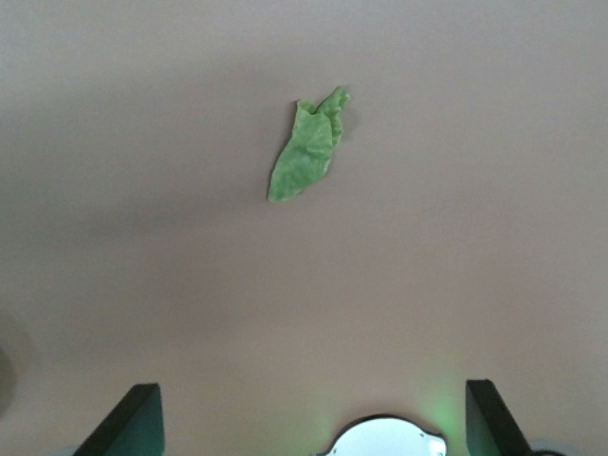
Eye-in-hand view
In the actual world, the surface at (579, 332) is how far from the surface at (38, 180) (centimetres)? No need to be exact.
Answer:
69
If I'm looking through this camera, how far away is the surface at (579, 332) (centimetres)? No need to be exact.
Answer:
67
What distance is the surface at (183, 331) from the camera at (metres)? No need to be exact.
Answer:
0.66
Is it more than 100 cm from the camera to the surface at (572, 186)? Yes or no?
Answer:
No.
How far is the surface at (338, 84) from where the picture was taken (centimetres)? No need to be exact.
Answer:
53
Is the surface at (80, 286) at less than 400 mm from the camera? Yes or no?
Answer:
No.
